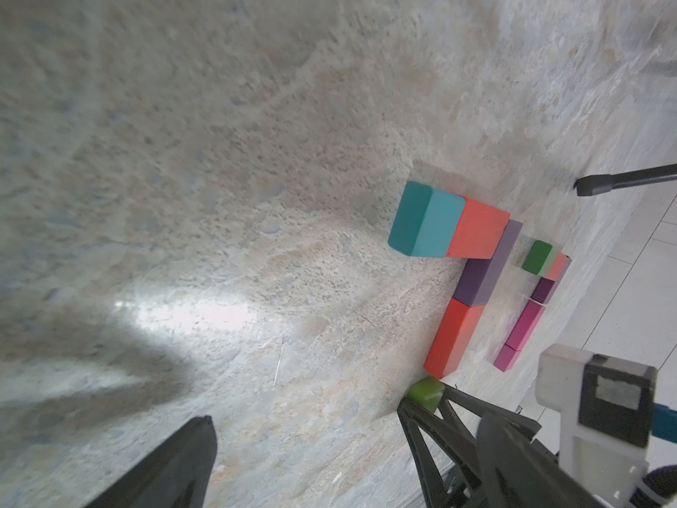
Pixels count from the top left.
### I want to know how far point (246,115) is from the camera. Give it in centimetres.
7.9

### How far back from the lens is point (122,270), in centimetres?
7.5

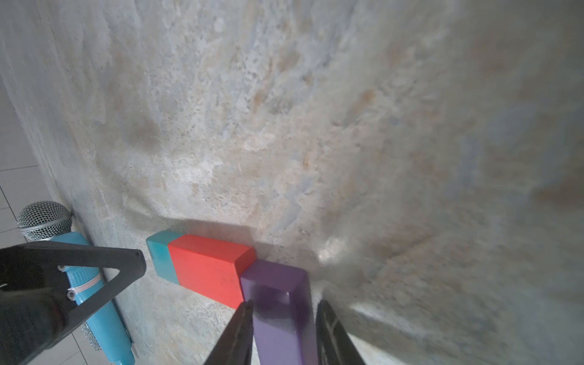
### I want to know how far point (509,189) is from the camera. Give it in centimetres.
5.3

### How far back from the lens is point (526,106), in centimetres?
4.8

